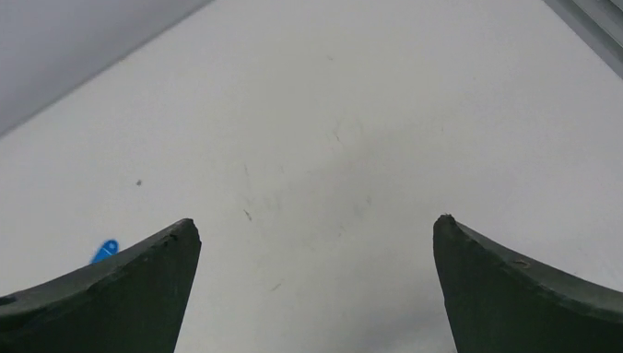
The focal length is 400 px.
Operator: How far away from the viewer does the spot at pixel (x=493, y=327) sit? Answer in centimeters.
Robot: About 9.7 cm.
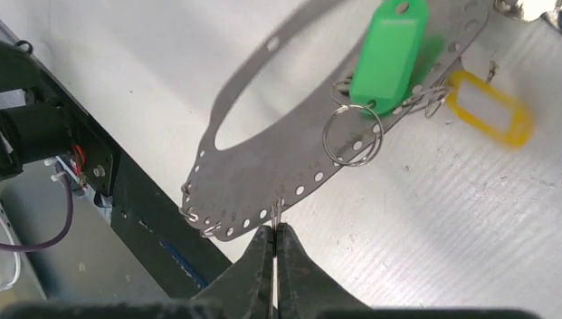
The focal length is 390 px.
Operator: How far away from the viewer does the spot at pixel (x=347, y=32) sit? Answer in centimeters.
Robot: About 22.0 cm.
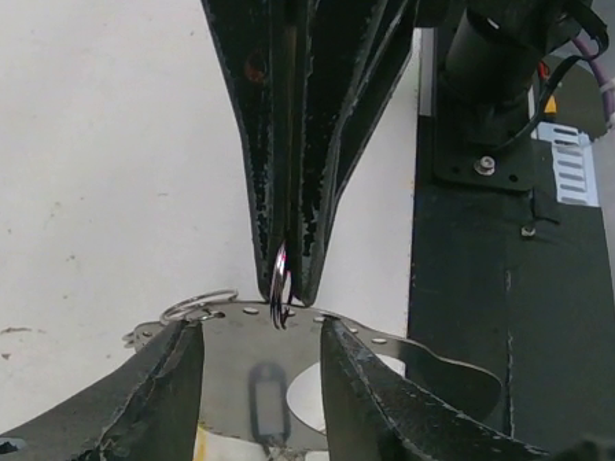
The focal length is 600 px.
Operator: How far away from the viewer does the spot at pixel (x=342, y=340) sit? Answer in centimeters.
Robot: About 12.3 cm.
